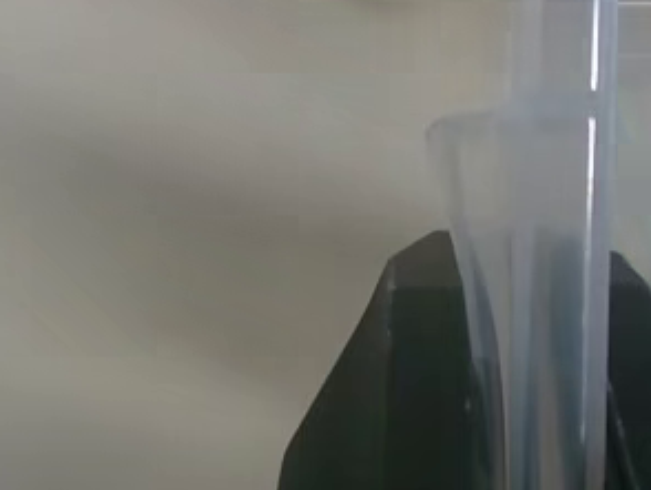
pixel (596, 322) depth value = 2.7 inches.
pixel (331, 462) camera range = 2.6 inches.
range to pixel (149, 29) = 6.7 inches.
